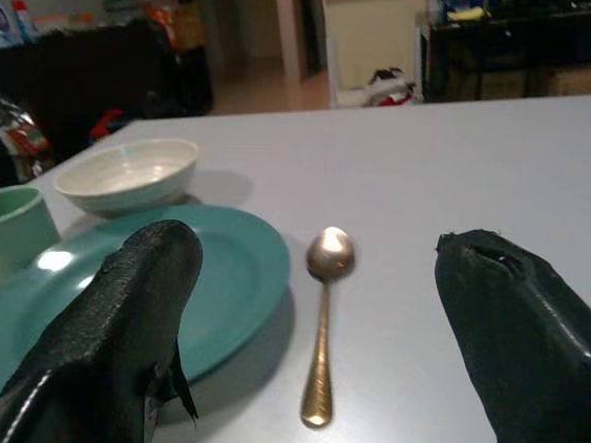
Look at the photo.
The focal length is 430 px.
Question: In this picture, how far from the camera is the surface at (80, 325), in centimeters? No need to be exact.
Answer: About 6 cm from the camera.

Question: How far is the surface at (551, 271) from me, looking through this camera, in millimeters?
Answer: Somewhere near 74 mm.

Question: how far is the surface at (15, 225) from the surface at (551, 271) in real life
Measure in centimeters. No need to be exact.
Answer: Just about 37 cm.

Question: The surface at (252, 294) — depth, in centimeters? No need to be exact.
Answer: 30 cm or so.

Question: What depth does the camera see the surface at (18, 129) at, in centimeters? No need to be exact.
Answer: I'd estimate 145 cm.

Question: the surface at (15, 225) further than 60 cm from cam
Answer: Nope.

